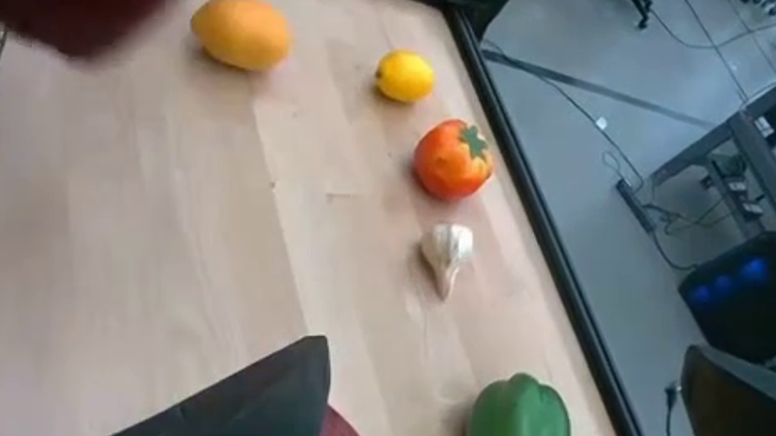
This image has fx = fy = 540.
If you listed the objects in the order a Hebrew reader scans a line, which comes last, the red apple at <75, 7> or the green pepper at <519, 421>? The red apple
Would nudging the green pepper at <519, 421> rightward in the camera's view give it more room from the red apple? Yes
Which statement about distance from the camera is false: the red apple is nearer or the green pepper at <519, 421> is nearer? The green pepper is nearer
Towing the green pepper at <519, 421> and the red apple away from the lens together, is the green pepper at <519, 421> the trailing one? No
